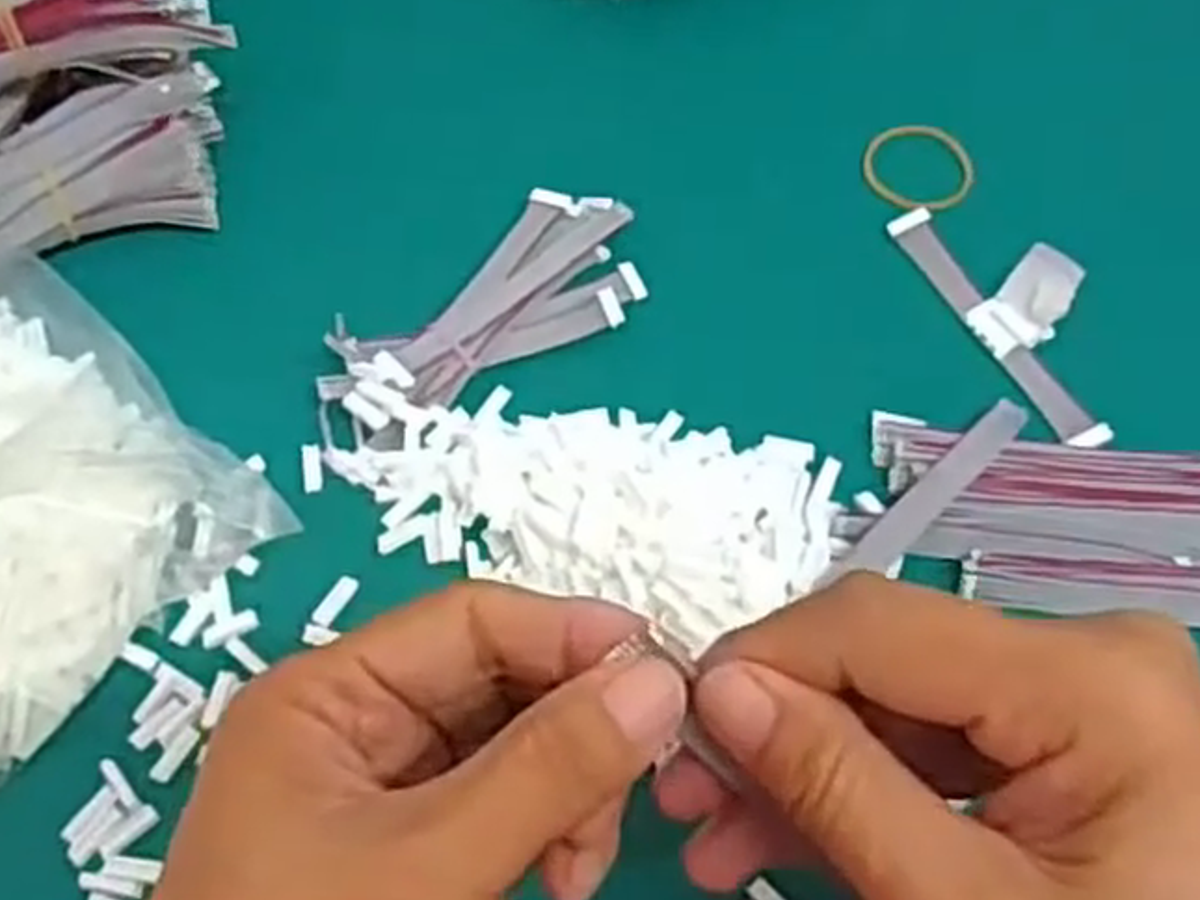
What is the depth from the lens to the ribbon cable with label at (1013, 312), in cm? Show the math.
Opposite edges: (911, 209), (1108, 443)
Actual size parallel to the image plane ≈ 8.7 cm
Size in the image = √((1108 − 911)² + (443 − 209)²) = 306 px
Focal length ≈ 1350 px
Distance from the camera = focal length × actual size / size in the image = 1350 × 8.7 / 306 = 38.4 cm
